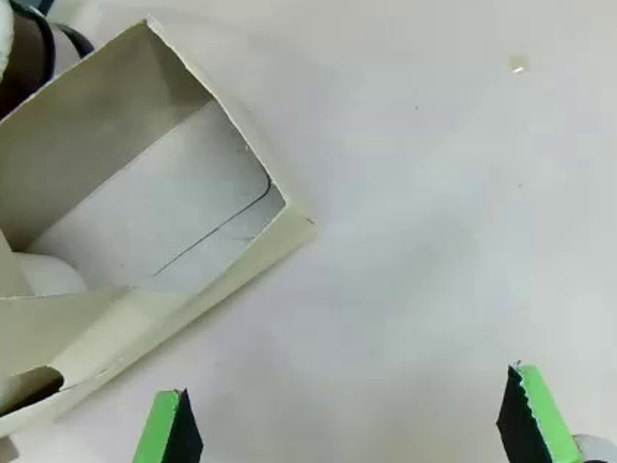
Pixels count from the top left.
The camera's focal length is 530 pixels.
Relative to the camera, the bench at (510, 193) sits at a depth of 23.1 cm.
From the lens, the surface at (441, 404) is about 22.5 cm away.
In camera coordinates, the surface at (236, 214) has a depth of 25.1 cm.
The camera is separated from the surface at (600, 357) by 21.5 cm.
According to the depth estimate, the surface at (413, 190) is 23.9 cm from the camera.
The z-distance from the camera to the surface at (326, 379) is 23.5 cm.
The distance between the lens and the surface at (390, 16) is 25.1 cm.
